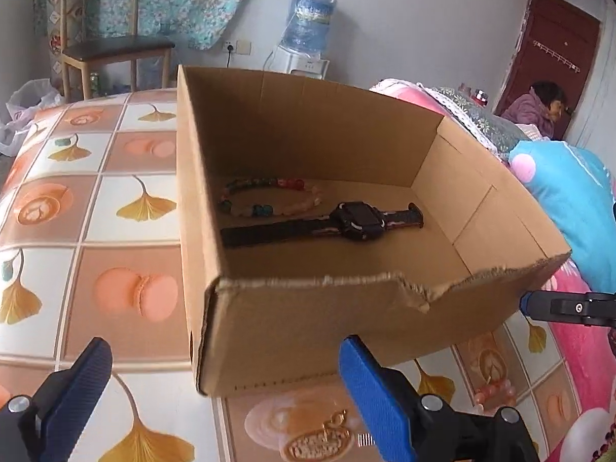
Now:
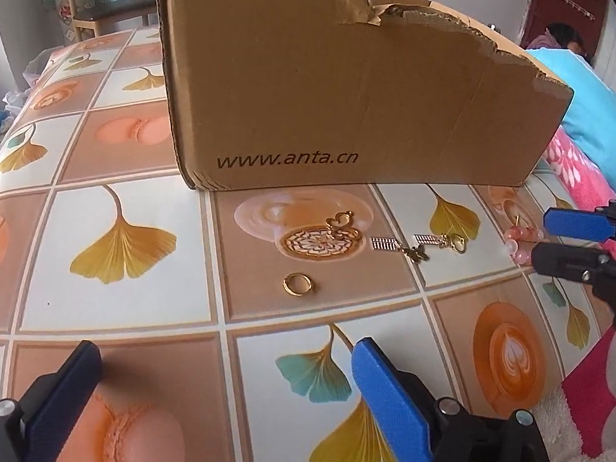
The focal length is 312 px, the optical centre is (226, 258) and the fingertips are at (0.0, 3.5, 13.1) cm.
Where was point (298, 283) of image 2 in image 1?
out of view
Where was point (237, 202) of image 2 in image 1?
[246, 409]
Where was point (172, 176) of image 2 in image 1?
[183, 373]
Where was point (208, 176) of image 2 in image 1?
[223, 392]
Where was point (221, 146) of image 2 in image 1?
[240, 379]
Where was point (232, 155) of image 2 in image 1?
[249, 383]
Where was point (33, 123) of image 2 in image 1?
[20, 248]
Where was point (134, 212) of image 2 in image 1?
[150, 414]
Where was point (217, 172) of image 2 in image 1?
[232, 391]
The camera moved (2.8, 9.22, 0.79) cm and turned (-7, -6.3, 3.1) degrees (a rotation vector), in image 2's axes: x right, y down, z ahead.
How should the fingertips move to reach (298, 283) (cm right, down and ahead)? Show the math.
Same point in image 1: out of view, so can't triangulate
Estimated depth: about 13.3 cm
Right of the camera = (x - centre x) * depth / focal length = (298 - 226) * 13.3 / 312 = 3.1 cm
Down from the camera = (y - centre y) * depth / focal length = (283 - 258) * 13.3 / 312 = 1.1 cm
Offset = (right, down, depth) - fingertips = (3.1, 1.1, 13.3) - (0.0, 3.5, 13.1) = (3.1, -2.4, 0.2) cm
Between the fingers? no
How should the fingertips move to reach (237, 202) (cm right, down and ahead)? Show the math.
Same point in image 1: (246, 409)
Lens distortion: too large to triangulate
Estimated depth: about 16.0 cm
Right of the camera = (x - centre x) * depth / focal length = (237 - 226) * 16.0 / 312 = 0.6 cm
Down from the camera = (y - centre y) * depth / focal length = (202 - 258) * 16.0 / 312 = -2.9 cm
Offset = (right, down, depth) - fingertips = (0.6, -2.9, 16.0) - (0.0, 3.5, 13.1) = (0.6, -6.4, 2.9) cm
Between the fingers? no
